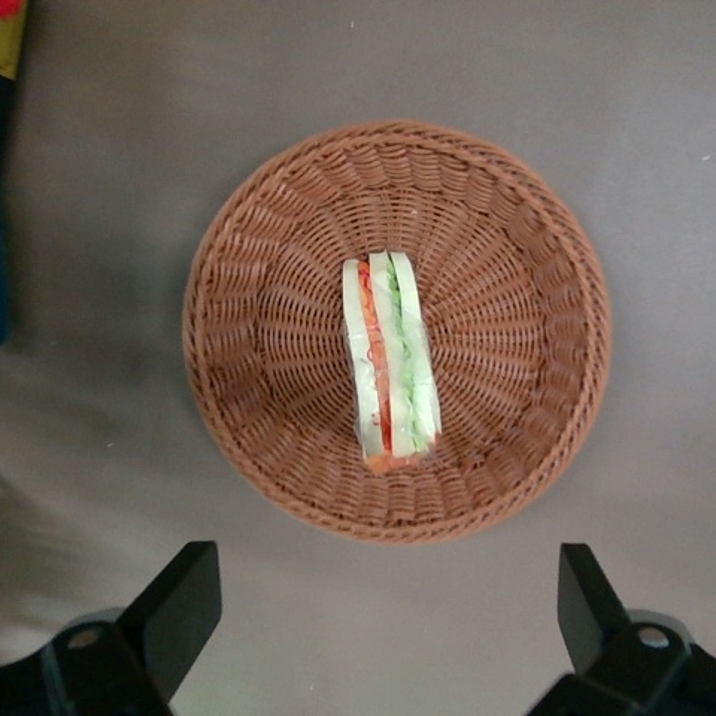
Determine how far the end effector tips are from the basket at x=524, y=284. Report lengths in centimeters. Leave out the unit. 29.7
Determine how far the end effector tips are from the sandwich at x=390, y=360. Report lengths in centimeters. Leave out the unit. 20.9
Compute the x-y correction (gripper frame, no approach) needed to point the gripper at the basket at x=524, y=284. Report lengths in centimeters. right by 7.8, up by 6.7
